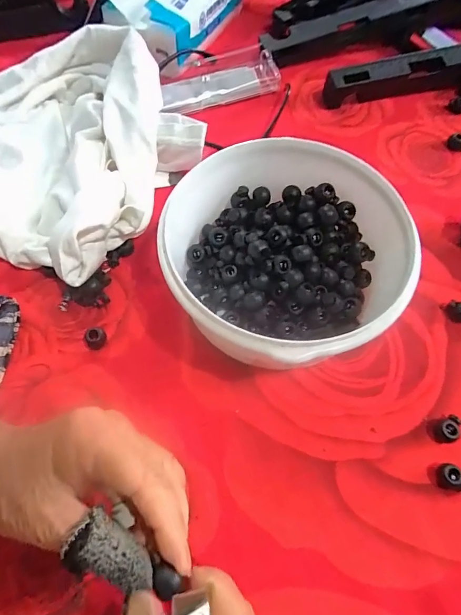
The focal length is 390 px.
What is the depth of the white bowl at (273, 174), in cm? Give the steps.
Endpoints: (157, 253), (421, 253)
True size: about 18.9 cm
Size in pixels = 421 - 157 = 264 px
Depth = focal length * true size / size in pixels = 390 * 18.9 / 264 = 27.9 cm
